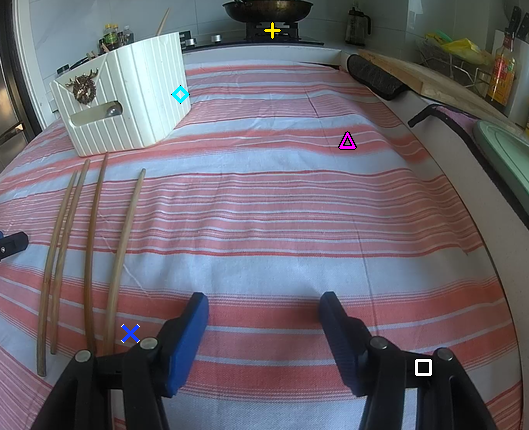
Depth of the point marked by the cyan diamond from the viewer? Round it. 28 centimetres
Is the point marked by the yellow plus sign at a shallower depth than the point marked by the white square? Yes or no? no
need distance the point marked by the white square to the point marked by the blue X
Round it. 14 centimetres
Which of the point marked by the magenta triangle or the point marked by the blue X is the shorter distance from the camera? the point marked by the blue X
